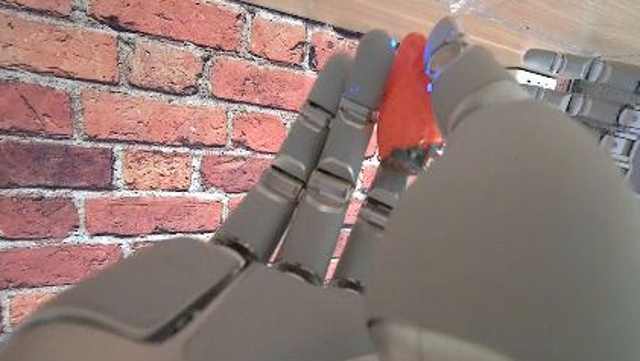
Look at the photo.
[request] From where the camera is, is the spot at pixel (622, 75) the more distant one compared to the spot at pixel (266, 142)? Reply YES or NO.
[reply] NO
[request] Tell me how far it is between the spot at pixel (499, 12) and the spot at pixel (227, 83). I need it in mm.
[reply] 399
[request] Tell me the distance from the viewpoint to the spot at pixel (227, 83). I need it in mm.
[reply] 570
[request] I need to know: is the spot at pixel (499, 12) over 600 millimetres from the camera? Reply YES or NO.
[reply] NO
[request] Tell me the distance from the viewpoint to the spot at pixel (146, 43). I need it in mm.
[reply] 527
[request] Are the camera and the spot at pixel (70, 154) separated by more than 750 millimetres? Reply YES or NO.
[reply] NO
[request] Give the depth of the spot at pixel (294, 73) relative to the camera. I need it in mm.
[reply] 600
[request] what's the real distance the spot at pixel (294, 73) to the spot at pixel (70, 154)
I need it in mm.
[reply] 330
